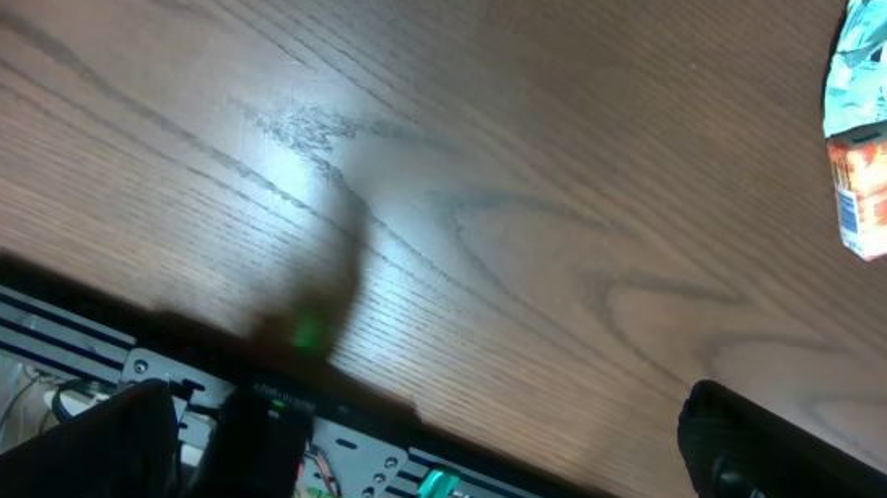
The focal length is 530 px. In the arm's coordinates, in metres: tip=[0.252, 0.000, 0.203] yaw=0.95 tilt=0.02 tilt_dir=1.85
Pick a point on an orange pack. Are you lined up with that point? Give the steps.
Orange pack: pixel (886, 155)
Where the gripper would land: (420, 115)
Gap right in the picture ≈ 0.243 m
Gap up in the picture ≈ -0.011 m
Picture right, in the arm's axes = (cos(yaw), sin(yaw)) = (cos(0.95), sin(0.95)) = (0.582, 0.813)
Picture up, in the arm's axes = (-sin(yaw), cos(yaw)) = (-0.813, 0.582)
Move = gap right · picture right + gap up · picture up = 0.243 · (0.582, 0.813) + (-0.011) · (-0.813, 0.582) = (0.150, 0.191) m
Goal = tip + move = (0.252, 0.000) + (0.150, 0.191) = (0.402, 0.191) m
Distance to move = √(0.150² + 0.191²) = 0.243 m
Lined up (within 0.02 m)? 0.243 ≥ 0.02, so no
